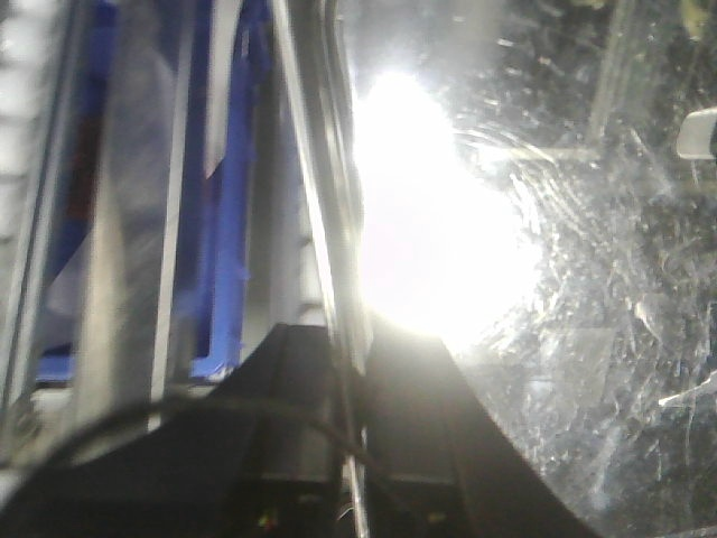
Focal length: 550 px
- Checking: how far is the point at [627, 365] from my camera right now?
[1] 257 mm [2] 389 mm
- [1] 257 mm
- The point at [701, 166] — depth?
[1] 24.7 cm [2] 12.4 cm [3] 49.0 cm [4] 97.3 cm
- [1] 24.7 cm
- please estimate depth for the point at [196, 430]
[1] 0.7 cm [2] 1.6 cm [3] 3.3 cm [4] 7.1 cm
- [4] 7.1 cm
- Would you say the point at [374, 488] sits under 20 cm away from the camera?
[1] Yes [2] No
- [1] Yes
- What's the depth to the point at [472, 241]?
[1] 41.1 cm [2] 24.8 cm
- [2] 24.8 cm
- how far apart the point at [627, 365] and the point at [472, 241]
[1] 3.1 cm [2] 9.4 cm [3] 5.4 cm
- [2] 9.4 cm
